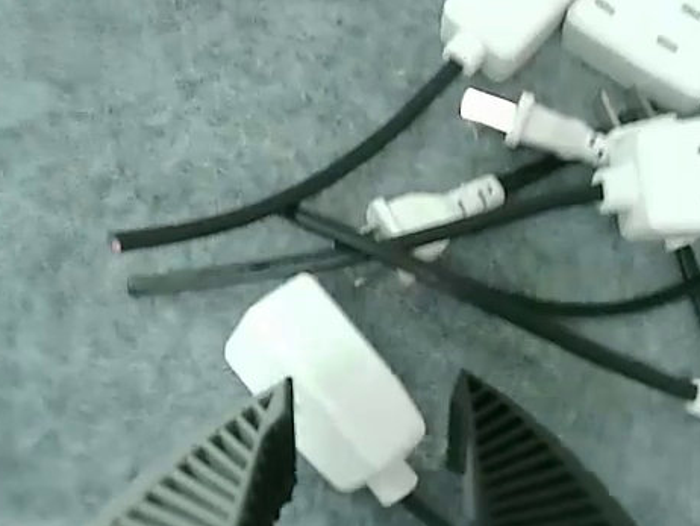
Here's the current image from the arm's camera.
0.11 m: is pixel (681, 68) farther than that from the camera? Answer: yep
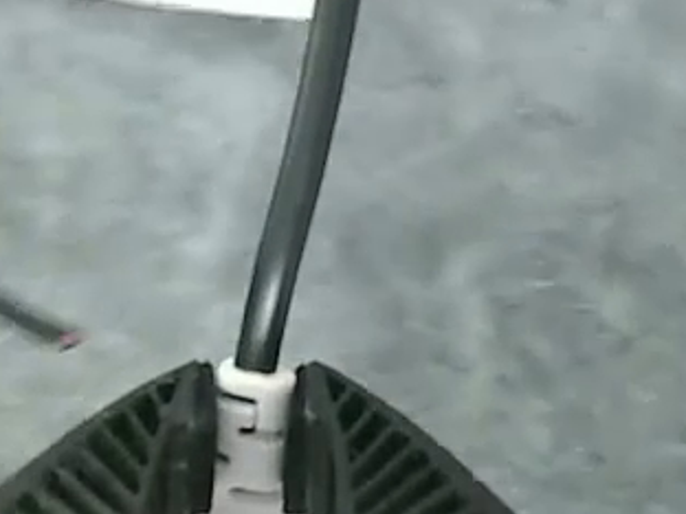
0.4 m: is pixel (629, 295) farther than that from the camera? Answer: nope
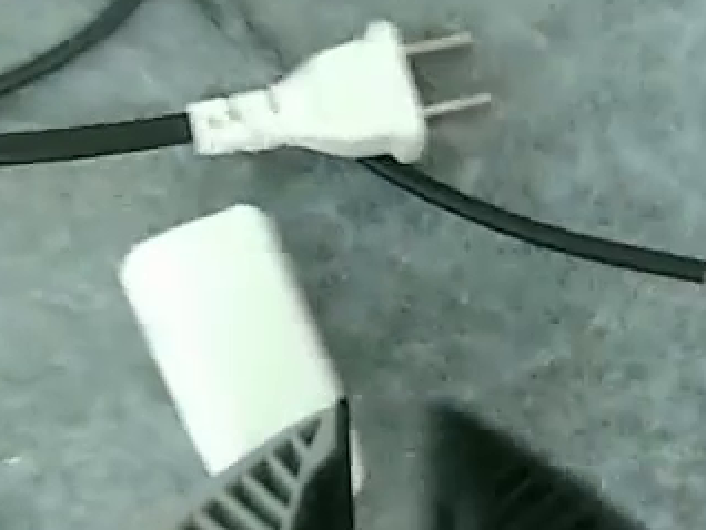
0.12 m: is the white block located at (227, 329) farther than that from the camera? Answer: yep
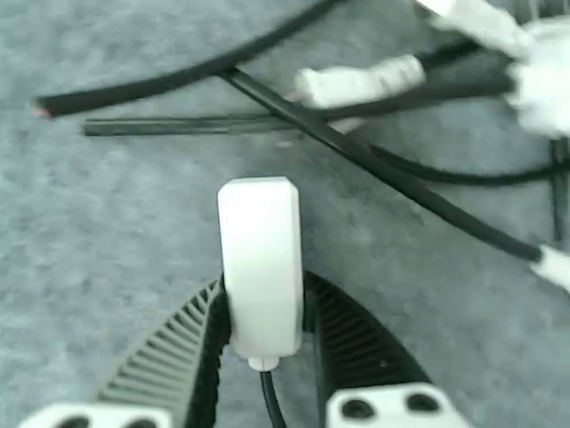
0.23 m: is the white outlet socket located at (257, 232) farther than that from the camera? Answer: nope
